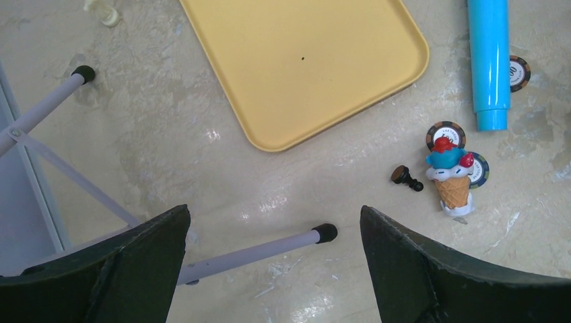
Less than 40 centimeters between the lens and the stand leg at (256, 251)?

yes

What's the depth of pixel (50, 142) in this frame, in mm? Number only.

378

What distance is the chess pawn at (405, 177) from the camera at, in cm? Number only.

30.2

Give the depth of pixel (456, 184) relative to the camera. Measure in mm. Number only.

276

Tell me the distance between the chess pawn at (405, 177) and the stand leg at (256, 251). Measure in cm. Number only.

17.0

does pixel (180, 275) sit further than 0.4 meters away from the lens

no

